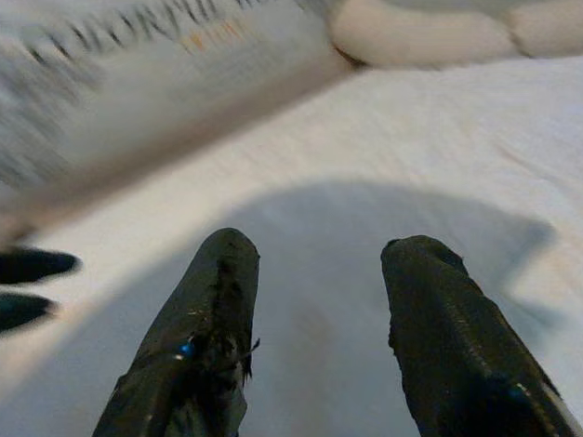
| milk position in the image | not in this picture |
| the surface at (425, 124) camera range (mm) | 681 |
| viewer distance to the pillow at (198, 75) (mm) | 823 |
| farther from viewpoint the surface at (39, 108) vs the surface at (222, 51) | surface at (222, 51) |
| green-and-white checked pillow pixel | no green-and-white checked pillow in this image |
